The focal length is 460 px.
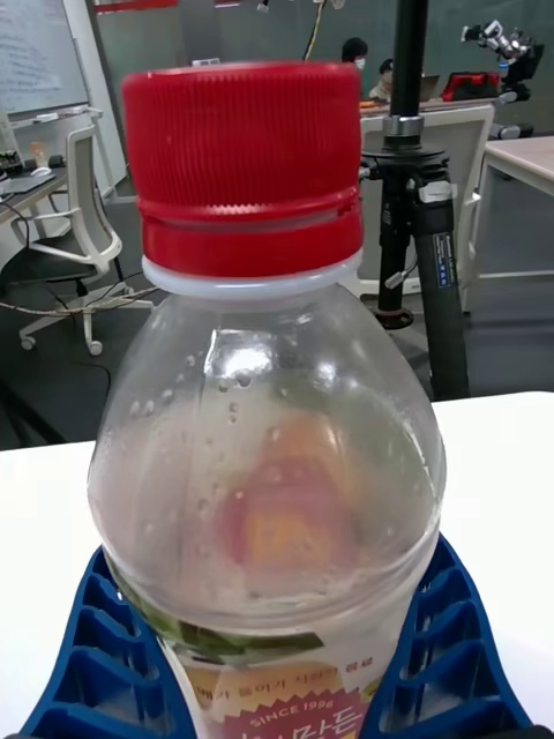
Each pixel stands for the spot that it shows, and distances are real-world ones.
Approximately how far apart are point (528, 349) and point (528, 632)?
73.14 inches

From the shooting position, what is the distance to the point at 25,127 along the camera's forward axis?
2851 mm

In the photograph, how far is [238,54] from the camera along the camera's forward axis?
18.266 ft

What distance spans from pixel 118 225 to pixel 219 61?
309.1cm

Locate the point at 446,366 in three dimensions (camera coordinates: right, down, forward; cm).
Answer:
(19.1, -0.7, 50.1)

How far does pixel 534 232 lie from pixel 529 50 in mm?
2276

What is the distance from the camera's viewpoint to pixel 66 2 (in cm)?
443.7

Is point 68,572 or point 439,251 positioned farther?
point 439,251

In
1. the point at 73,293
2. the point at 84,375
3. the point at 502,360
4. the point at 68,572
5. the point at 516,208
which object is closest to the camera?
the point at 68,572

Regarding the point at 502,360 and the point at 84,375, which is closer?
the point at 502,360

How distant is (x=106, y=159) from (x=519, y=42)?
408.3 centimetres

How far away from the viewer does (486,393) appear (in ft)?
5.248

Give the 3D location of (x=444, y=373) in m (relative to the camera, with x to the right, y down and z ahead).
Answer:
(0.191, 0.001, 0.505)

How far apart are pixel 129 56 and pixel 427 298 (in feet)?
21.549

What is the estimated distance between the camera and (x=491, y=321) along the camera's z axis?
2.000 meters

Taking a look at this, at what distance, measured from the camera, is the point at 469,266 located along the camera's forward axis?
1616 mm

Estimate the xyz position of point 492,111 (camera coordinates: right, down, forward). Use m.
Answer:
(0.629, -0.753, 1.285)

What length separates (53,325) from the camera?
2429 mm

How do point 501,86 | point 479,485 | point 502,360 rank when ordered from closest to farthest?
point 479,485 → point 502,360 → point 501,86

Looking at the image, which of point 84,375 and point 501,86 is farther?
point 501,86

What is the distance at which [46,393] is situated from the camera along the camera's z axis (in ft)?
6.194

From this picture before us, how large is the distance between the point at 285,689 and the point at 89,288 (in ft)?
8.797

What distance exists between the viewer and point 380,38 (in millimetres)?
4756
